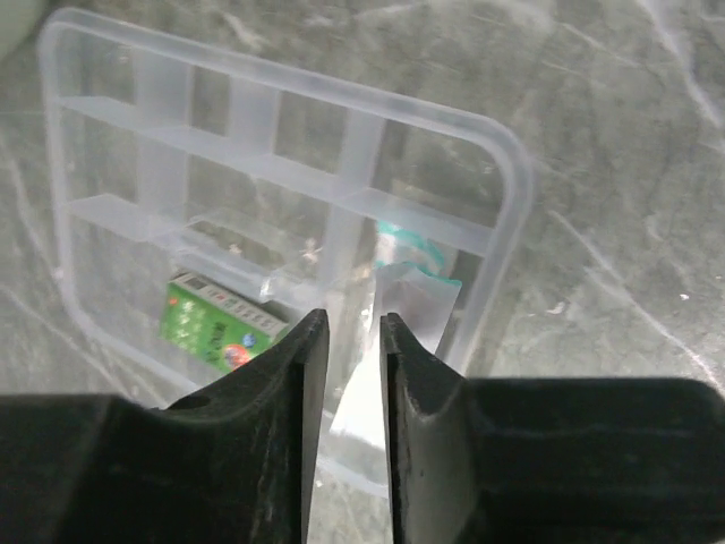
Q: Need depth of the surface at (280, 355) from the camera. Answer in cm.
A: 10.5 cm.
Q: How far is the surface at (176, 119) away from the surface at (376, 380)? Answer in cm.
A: 14.8 cm.
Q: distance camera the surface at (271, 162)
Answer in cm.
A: 18.6 cm.
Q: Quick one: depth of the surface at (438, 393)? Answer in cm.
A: 8.0 cm.
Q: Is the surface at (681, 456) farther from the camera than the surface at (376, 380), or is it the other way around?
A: The surface at (376, 380).
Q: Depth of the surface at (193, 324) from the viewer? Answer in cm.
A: 20.3 cm.
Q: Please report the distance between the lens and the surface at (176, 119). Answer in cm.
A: 19.9 cm.
